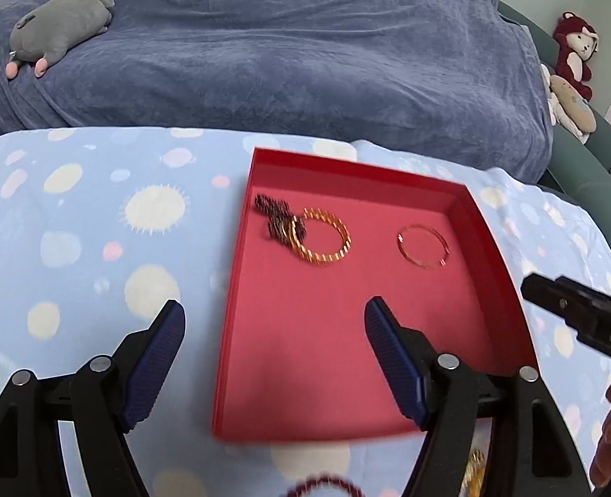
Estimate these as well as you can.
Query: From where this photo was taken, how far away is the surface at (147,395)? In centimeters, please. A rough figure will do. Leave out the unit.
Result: 7
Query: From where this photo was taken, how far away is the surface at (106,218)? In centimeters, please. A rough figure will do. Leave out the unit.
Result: 24
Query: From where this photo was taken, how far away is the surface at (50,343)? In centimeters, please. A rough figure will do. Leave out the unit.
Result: 16
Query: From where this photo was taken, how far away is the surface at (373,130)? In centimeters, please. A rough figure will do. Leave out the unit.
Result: 79
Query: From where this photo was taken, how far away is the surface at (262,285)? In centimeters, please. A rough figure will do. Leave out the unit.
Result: 24
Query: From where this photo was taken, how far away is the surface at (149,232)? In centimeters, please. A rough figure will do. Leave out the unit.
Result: 25
